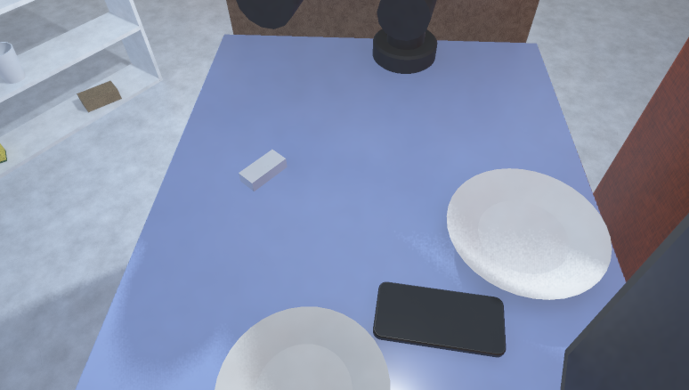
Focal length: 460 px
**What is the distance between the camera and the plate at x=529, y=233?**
58.0 centimeters

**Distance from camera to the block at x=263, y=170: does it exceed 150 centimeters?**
no

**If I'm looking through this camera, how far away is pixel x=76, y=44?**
160.8 centimeters

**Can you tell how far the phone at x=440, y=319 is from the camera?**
50.4 centimeters

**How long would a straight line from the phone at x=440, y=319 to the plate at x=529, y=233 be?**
17.2 centimeters

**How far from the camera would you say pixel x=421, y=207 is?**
61.5 centimeters

